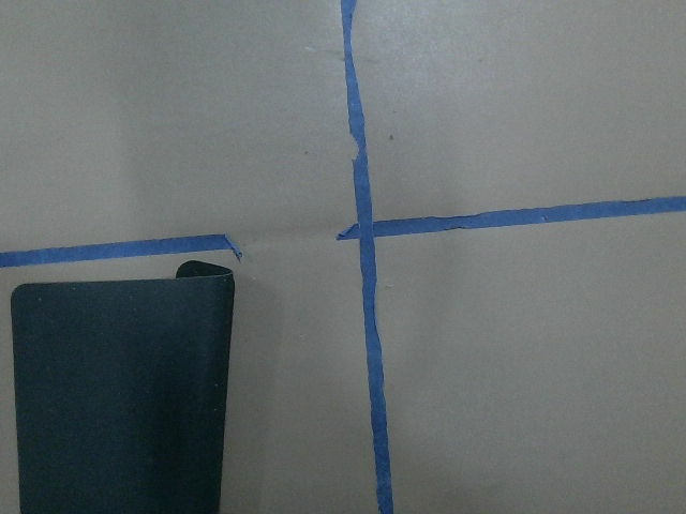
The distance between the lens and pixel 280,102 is 31.6 centimeters.
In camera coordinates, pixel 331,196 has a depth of 31.6 centimeters.
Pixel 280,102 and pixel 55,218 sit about 16.3 centimeters from each other.
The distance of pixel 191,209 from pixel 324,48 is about 13.3 centimeters.
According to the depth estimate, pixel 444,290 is 31.6 centimeters from the camera.
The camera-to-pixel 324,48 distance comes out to 31.5 centimeters.
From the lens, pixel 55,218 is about 31.9 centimeters away.
